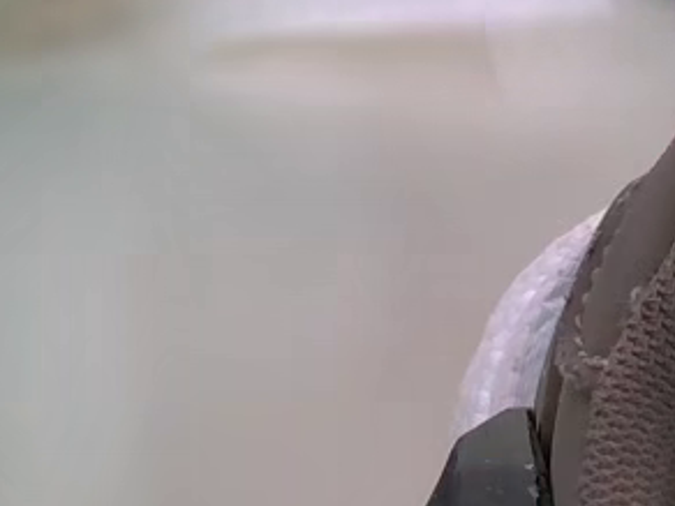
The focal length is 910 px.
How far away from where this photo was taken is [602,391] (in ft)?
0.21

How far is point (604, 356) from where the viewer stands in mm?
64

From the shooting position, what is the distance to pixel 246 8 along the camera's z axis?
0.886ft

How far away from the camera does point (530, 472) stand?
6.8 centimetres

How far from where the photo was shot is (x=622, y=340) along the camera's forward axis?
6.3cm

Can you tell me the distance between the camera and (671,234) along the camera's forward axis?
0.205 ft

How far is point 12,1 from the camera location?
265mm

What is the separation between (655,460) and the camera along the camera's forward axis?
0.06 meters

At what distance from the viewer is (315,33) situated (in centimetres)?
26.4
